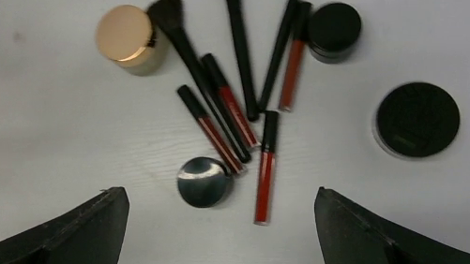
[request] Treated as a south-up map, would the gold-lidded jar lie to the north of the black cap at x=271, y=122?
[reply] no
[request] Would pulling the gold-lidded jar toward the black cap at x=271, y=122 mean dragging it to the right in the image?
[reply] yes
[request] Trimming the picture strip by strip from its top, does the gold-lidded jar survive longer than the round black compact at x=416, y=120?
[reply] no
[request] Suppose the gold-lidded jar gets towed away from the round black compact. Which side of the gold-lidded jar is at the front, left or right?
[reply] left
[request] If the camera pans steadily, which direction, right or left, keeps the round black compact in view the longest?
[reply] right
